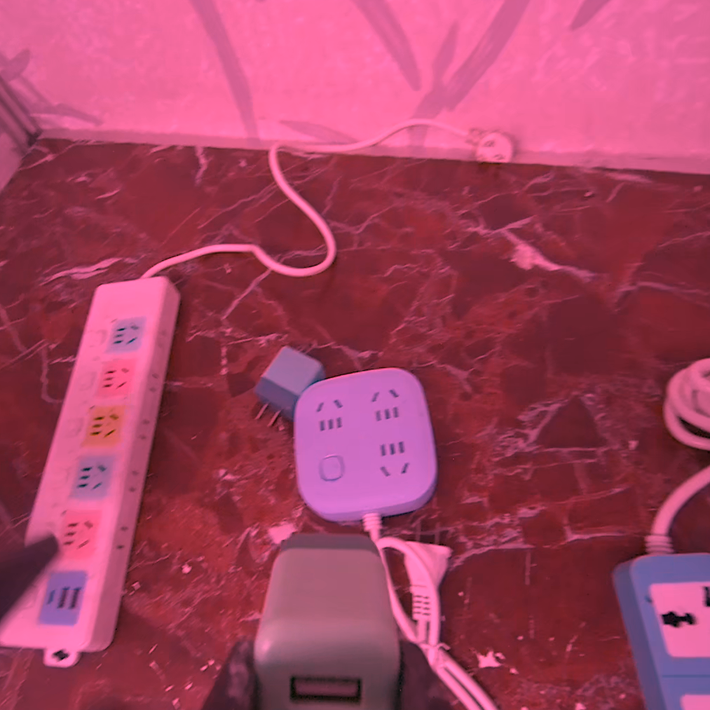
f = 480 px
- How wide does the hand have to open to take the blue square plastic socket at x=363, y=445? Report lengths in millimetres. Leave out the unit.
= 99
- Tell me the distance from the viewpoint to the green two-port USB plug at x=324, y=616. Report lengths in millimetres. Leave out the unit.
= 73
